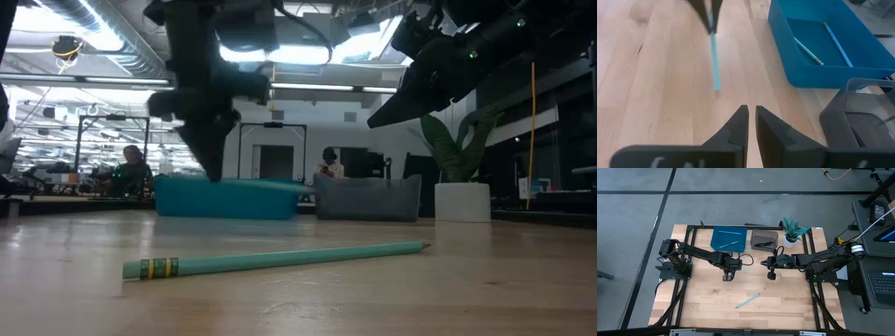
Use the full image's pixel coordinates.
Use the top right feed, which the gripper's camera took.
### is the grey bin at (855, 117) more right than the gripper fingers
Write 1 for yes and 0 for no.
1

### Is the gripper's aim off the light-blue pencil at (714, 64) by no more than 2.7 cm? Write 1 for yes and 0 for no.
0

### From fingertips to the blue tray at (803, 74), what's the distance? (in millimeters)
approximately 200 mm

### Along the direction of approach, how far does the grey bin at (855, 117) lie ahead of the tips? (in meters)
approximately 0.146 m

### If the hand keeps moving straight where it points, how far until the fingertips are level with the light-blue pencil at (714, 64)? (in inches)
approximately 8.0 in

